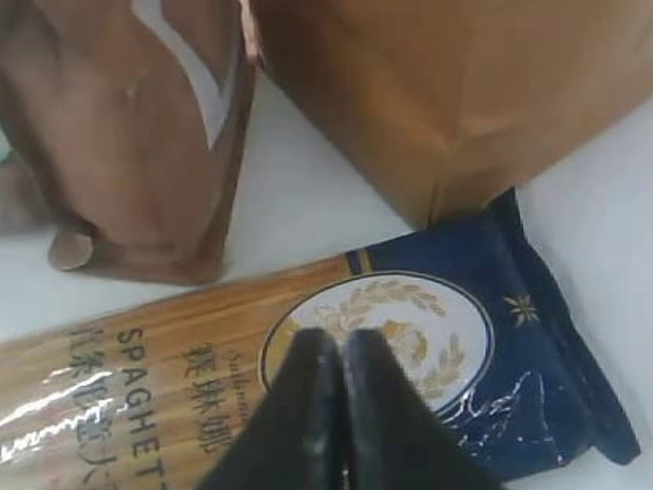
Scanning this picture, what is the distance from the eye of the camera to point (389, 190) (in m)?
0.300

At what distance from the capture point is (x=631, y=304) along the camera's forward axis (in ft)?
0.949

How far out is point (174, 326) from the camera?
0.260 m

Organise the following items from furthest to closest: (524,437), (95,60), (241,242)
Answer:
(241,242), (524,437), (95,60)

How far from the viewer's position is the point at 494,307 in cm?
26.3

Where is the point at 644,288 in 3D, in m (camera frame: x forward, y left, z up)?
(0.292, -0.117, -0.016)

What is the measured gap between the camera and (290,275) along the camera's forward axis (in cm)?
27.4

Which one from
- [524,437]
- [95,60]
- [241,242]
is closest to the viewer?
[95,60]

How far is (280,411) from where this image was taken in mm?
93

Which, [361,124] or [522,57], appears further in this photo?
[361,124]

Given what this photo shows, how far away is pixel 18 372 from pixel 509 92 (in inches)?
7.00

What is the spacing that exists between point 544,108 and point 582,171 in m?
0.072

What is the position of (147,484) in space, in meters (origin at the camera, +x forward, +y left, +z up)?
(0.235, 0.052, -0.069)

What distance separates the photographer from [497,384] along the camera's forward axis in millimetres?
249

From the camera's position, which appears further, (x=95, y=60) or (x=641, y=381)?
(x=641, y=381)

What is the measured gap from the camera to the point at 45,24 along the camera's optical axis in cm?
19.2

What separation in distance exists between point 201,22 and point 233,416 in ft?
0.402

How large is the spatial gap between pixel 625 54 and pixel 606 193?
0.219 feet

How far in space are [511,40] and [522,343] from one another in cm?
9.9

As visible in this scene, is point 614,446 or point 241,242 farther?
point 241,242

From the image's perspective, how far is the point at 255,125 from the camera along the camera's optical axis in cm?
33.1

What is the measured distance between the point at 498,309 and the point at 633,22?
10.2 cm

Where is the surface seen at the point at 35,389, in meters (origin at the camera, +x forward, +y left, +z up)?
(0.249, 0.091, -0.045)
